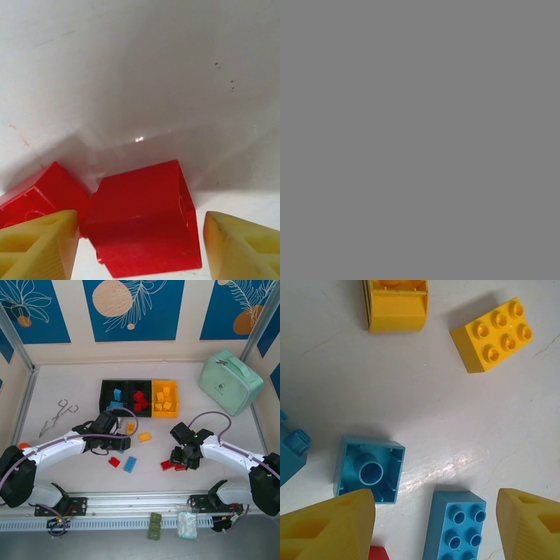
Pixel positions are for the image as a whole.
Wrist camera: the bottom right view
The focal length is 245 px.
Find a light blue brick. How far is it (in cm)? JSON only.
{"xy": [454, 526], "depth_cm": 15.5}
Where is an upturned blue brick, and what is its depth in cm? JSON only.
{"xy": [368, 469], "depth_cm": 13.1}
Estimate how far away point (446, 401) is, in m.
0.166
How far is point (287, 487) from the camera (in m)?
0.130
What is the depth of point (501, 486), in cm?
19.3
